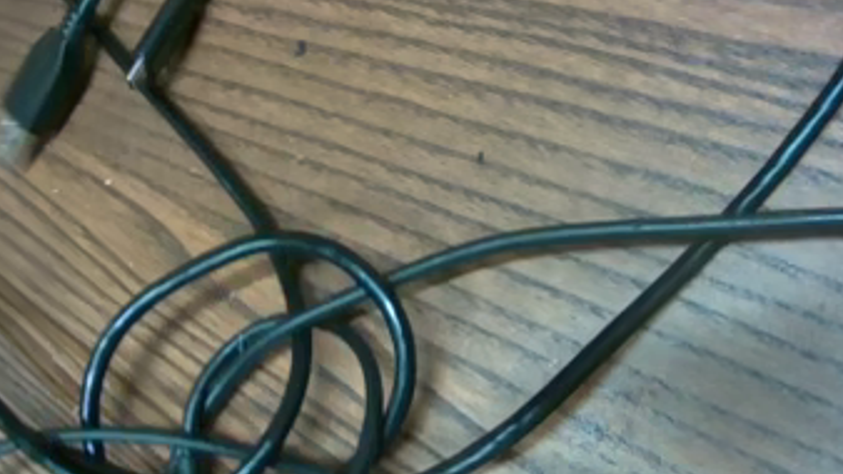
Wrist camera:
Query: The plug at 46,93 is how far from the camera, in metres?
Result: Approximately 0.230 metres
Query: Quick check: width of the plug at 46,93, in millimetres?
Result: Approximately 18 millimetres
